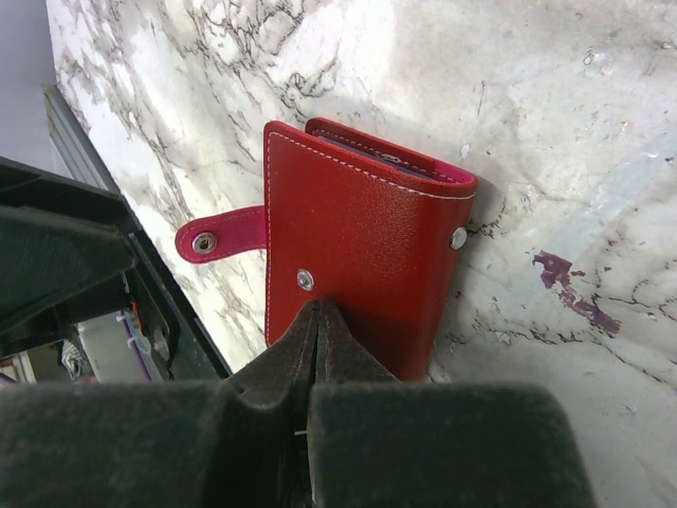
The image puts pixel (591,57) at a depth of 8.7 centimetres.
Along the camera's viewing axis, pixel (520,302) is 11.4 centimetres out.
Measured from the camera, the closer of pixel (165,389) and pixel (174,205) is pixel (165,389).
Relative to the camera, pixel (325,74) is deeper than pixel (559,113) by 5.2 centimetres.
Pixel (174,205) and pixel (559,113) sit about 25.6 centimetres from each other.
